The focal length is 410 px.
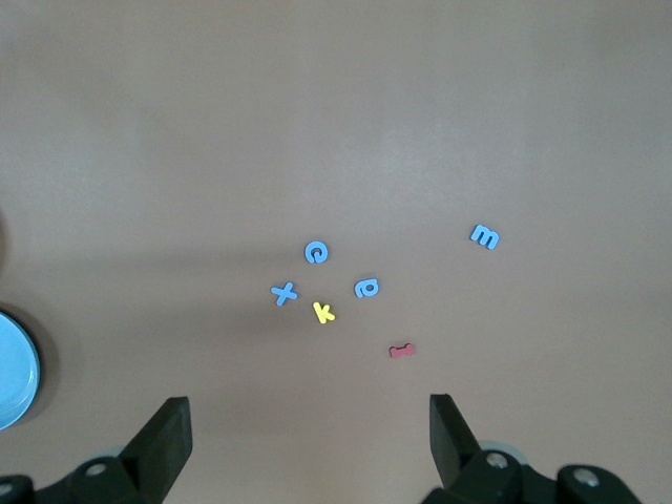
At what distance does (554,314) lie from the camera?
1.934ft

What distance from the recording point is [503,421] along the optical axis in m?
0.61

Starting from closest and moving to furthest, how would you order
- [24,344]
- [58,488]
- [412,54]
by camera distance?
[58,488], [412,54], [24,344]

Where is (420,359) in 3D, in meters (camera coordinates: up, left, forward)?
(-0.156, -0.121, 0.599)

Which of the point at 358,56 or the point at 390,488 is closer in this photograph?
the point at 358,56

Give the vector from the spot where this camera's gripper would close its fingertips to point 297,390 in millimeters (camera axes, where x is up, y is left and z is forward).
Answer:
(-144, 50, 443)

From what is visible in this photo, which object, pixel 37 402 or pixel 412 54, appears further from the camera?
pixel 37 402

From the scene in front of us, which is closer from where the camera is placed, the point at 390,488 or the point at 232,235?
the point at 232,235

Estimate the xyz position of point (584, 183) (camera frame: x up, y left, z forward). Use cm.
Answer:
(9.9, -34.5, 56.6)

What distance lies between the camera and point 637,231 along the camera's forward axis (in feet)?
1.88

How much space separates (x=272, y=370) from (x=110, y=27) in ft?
1.73

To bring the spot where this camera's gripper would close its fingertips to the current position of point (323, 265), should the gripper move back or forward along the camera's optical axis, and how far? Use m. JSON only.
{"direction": "forward", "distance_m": 0.419}

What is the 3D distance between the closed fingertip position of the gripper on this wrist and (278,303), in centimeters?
43.2

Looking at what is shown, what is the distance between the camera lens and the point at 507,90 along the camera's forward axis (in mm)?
552

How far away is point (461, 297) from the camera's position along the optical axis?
58.8 centimetres

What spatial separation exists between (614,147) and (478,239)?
0.743ft

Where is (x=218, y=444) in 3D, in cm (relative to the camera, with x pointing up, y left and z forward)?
(-29.3, 18.3, 61.9)

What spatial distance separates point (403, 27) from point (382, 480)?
2.166 feet

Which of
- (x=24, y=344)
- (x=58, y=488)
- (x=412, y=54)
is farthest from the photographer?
(x=24, y=344)

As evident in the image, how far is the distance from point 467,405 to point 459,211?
0.956ft

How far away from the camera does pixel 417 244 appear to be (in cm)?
57.9

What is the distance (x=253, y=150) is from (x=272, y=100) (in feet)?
0.24

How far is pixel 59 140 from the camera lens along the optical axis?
564 mm

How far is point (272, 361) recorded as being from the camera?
0.60 meters

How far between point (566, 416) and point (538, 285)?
0.21m

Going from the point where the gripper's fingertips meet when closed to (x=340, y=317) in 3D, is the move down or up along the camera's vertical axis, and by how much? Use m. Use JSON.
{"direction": "down", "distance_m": 0.033}

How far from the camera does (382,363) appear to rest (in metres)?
0.60
